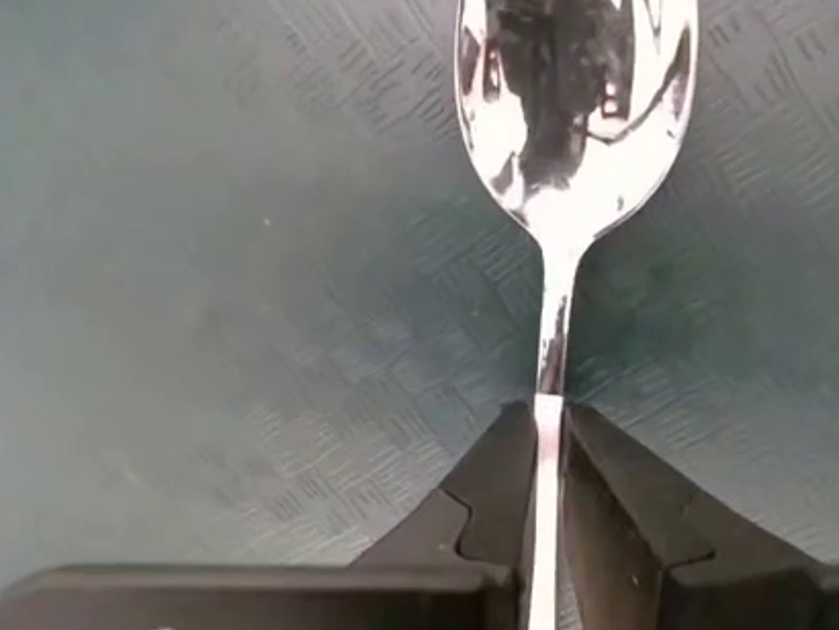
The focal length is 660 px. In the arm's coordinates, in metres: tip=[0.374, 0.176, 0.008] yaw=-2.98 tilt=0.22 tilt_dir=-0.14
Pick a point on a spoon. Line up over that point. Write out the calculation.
Spoon: at (573, 72)
Spot straight below the gripper: (556, 396)
Offset right in the image ≈ 0.002 m
Offset up in the image ≈ 0.055 m
Image right, in the arm's axes = (cos(yaw), sin(yaw)) = (cos(-2.98), sin(-2.98)) = (-0.987, -0.161)
Image up, in the arm's axes = (-sin(yaw), cos(yaw)) = (0.161, -0.987)
Move = offset right × image right + offset up × image up = 0.002 × (-0.987, -0.161) + 0.055 × (0.161, -0.987) = (0.007, -0.055) m
Target = tip + move = (0.374, 0.176) + (0.007, -0.055) = (0.381, 0.121) m
Length of the move = √(0.007² + (-0.055)²) = 0.055 m
Lined up already (within 0.02 m)? 0.055 ≥ 0.02, so no
